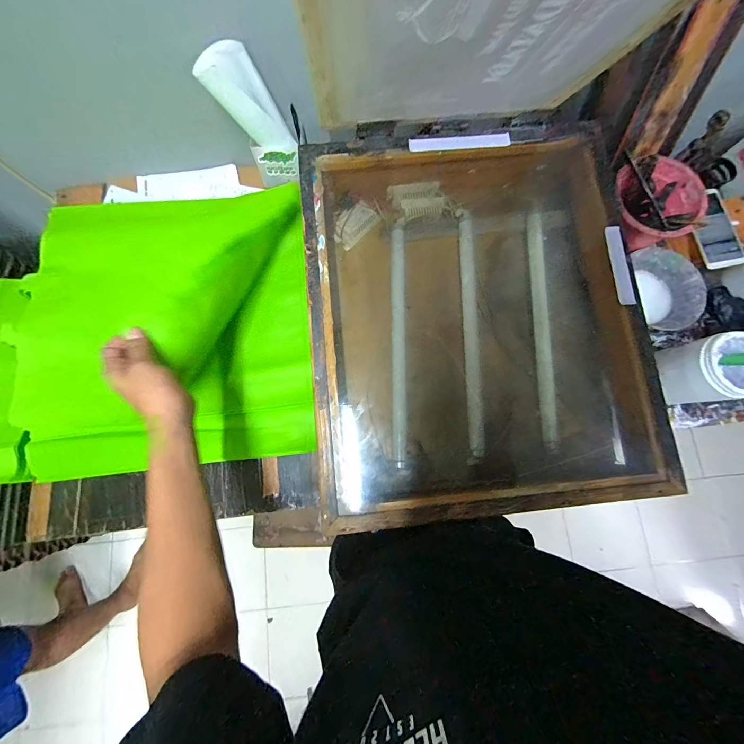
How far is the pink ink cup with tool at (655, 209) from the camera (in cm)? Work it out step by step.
Edge pixels: (619, 210), (704, 186)
Real size across the line of sight ≈ 15.4 cm
Apparent size = sqrt((704 - 619)^2 + (210 - 186)^2) = 88 px
Focal length ≈ 320 px
Depth = focal length * real size / apparent size = 320 * 15.4 / 88 = 56.0 cm
